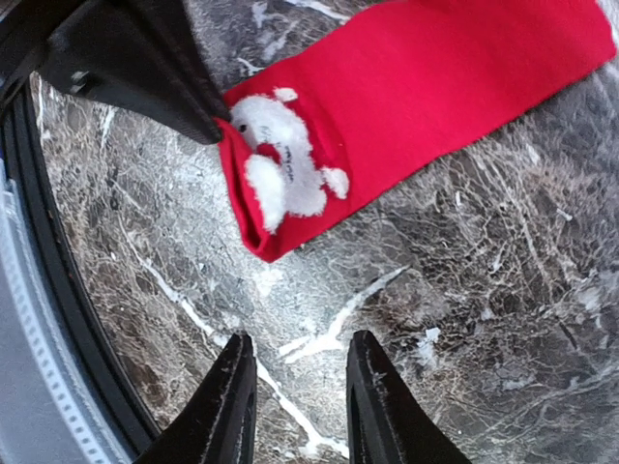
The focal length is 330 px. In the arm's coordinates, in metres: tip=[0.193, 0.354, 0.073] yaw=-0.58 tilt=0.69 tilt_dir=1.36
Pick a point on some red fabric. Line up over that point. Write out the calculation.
Red fabric: at (418, 77)
Where the gripper would land: (345, 306)
Gap right in the picture ~ 0.035 m
Gap up in the picture ~ 0.097 m
Picture right, in the arm's axes = (cos(yaw), sin(yaw)) = (cos(-0.58), sin(-0.58)) = (0.836, -0.548)
Picture up, in the arm's axes = (-sin(yaw), cos(yaw)) = (0.548, 0.836)
Move = gap right * picture right + gap up * picture up = 0.035 * (0.836, -0.548) + 0.097 * (0.548, 0.836) = (0.082, 0.062) m
Target = tip + move = (0.193, 0.354) + (0.082, 0.062) = (0.275, 0.416) m
Distance to move = sqrt(0.082**2 + 0.062**2) = 0.103 m
Lined up before moving (within 0.02 m)? 0.103 >= 0.02, so no
